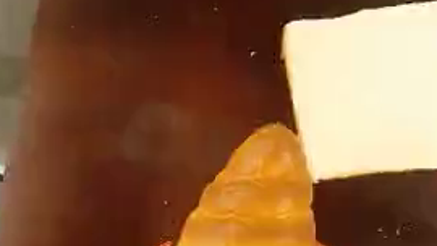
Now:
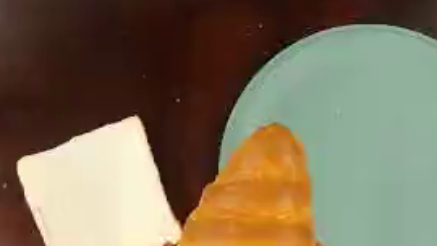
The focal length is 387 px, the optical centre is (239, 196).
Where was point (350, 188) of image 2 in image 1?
out of view
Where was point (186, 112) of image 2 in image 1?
out of view
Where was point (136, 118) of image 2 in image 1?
out of view
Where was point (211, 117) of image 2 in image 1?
out of view
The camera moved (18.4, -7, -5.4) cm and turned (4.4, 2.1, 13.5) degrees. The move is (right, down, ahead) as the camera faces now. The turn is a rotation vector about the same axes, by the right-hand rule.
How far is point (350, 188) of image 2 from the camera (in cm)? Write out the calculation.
Same point in image 1: out of view, so can't triangulate
Depth by eye ≈ 34.0 cm
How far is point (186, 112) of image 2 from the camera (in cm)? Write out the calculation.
Same point in image 1: out of view, so can't triangulate
Depth by eye ≈ 34.6 cm
